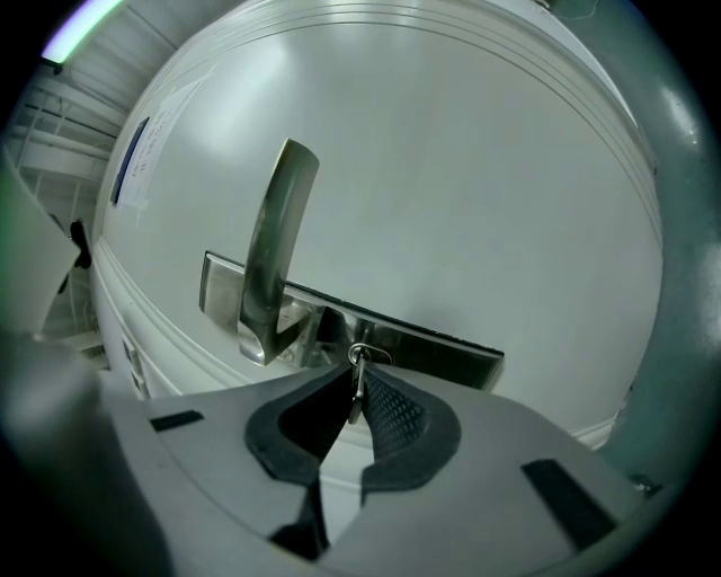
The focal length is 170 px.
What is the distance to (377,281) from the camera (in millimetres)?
135

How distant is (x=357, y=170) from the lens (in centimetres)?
12.8

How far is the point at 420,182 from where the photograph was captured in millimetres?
124

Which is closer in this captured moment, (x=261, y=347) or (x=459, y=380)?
(x=261, y=347)

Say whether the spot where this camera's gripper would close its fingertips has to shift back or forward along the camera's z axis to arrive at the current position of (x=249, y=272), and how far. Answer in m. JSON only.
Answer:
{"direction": "back", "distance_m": 0.030}

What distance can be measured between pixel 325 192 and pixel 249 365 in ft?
0.64

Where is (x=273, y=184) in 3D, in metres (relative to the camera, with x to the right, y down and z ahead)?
(-0.041, -0.047, 0.068)

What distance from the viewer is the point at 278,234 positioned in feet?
0.25

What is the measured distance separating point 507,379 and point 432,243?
0.16 meters

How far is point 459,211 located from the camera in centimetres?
12.3

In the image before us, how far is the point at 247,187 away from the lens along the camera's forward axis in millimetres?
140

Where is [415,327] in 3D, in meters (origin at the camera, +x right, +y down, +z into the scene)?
(0.043, 0.035, 0.130)

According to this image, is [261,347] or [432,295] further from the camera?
[432,295]

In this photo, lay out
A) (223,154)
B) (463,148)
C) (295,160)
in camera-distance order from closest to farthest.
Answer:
1. (295,160)
2. (463,148)
3. (223,154)

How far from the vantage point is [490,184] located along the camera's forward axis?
0.383 feet

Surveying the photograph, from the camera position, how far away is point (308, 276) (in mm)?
139

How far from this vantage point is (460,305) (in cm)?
13.0

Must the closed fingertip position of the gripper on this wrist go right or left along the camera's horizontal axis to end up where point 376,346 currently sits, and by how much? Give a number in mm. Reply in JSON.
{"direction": "right", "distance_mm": 20}

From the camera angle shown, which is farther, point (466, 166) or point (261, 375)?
point (261, 375)

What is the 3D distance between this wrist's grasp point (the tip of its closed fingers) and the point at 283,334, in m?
0.05

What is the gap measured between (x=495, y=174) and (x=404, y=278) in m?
0.13

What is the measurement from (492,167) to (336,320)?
0.20m

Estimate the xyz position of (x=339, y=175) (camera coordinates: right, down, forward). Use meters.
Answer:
(-0.018, -0.092, 0.130)

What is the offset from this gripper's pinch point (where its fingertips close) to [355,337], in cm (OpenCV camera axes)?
(0.3, -1.1, 2.4)

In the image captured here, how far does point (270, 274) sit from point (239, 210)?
12.2 centimetres

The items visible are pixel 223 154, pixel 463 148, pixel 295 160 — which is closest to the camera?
pixel 295 160
